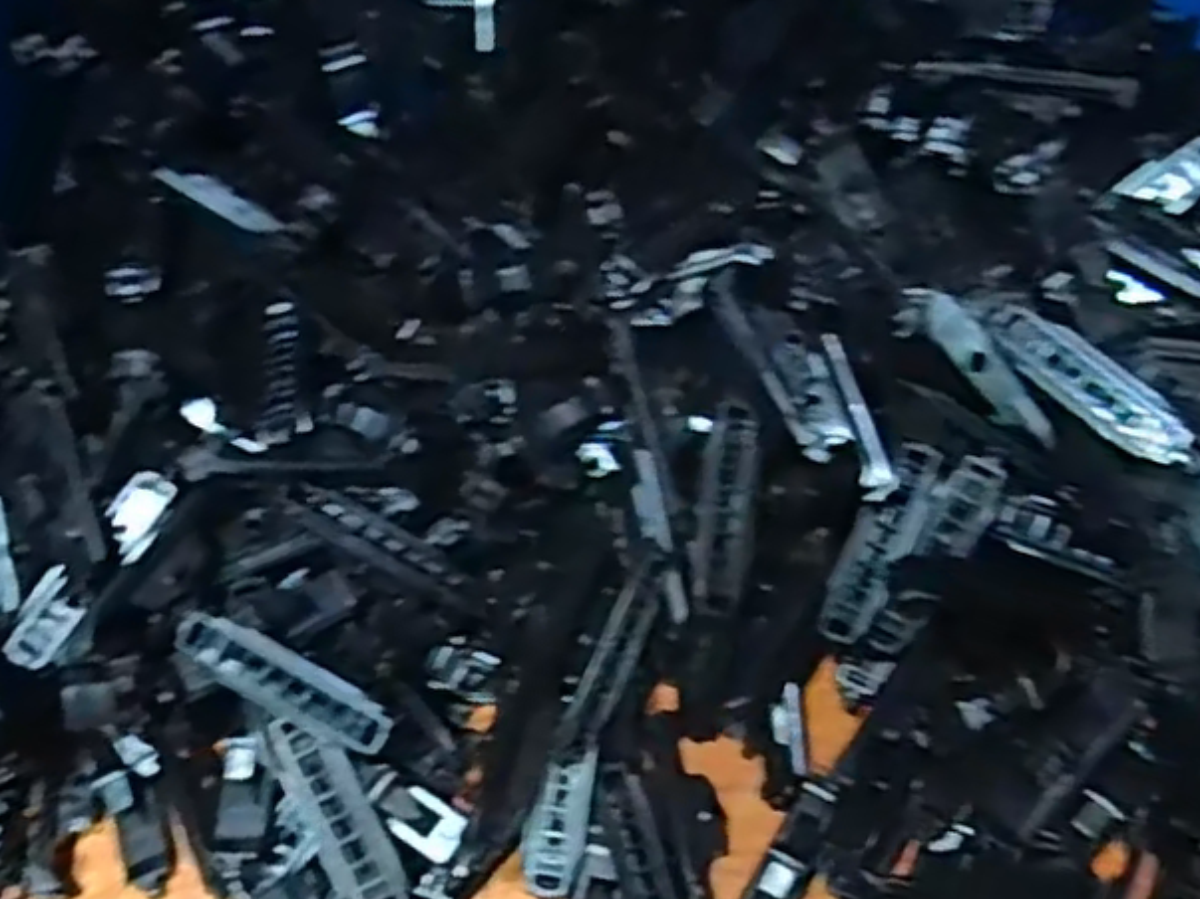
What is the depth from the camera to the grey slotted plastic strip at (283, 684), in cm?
37.5
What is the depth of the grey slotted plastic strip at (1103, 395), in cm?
38.6
